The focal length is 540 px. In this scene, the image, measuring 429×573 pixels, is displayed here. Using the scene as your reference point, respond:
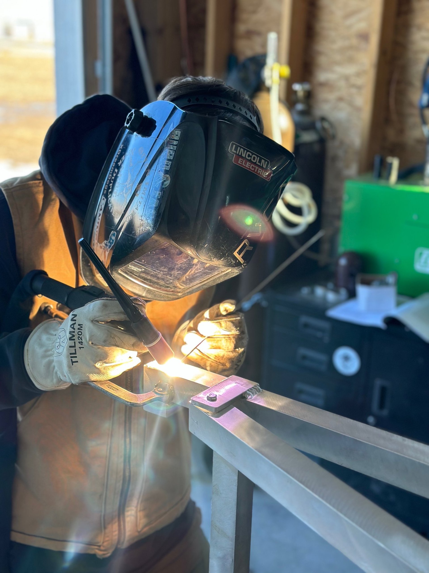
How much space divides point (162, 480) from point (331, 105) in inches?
96.1

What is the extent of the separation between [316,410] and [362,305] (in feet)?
5.59

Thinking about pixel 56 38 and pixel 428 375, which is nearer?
pixel 428 375

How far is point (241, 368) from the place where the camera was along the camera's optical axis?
8.59 feet

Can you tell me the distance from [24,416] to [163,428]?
283mm

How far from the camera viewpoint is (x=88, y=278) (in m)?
1.02

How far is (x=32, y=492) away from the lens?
40.4 inches

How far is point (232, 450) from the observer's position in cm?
63

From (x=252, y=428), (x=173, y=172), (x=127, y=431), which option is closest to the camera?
(x=252, y=428)

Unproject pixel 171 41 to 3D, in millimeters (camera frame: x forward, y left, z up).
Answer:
(3188, 252, 1441)

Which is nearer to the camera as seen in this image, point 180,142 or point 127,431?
point 180,142

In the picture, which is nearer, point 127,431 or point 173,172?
point 173,172

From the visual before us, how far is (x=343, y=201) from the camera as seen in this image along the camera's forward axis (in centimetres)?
262

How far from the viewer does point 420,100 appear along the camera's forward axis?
2.48m

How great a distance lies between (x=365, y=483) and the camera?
2.39 meters

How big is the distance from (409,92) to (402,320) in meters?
1.38

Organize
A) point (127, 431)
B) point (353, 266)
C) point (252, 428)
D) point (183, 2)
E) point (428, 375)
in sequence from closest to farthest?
point (252, 428) → point (127, 431) → point (428, 375) → point (353, 266) → point (183, 2)

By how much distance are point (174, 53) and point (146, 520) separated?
9.30 ft

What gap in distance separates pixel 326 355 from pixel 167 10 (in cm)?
217

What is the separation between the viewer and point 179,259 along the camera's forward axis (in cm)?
91

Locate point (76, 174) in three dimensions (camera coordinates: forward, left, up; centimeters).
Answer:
(99, 25, 21)

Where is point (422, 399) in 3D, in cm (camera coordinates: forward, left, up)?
(215, -83, -45)

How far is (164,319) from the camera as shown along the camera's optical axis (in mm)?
1201
